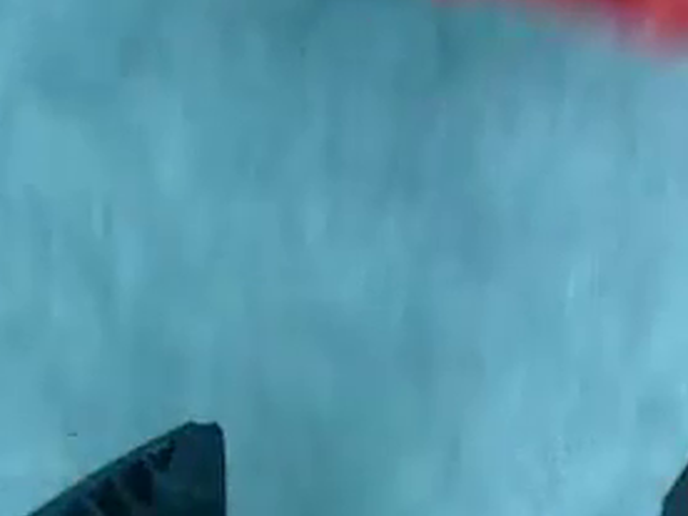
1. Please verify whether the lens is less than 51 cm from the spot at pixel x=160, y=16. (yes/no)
yes
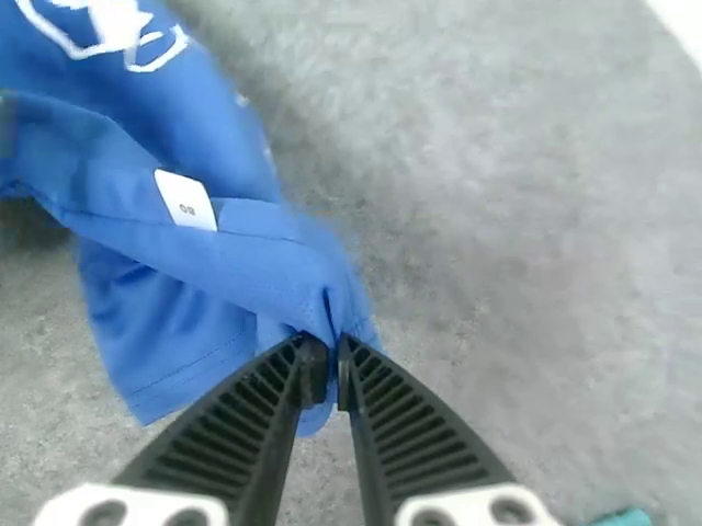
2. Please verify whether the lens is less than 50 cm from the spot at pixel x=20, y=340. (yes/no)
yes
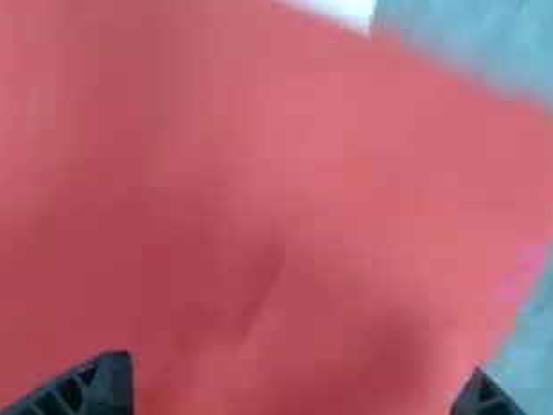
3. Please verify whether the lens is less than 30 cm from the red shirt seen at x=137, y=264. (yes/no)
yes
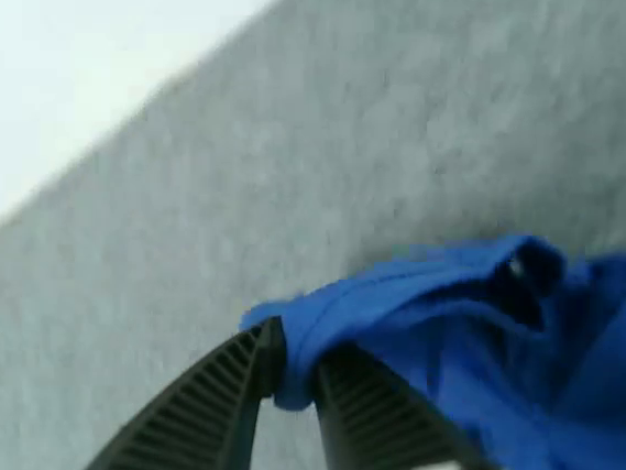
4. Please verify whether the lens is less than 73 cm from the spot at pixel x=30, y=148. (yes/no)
yes
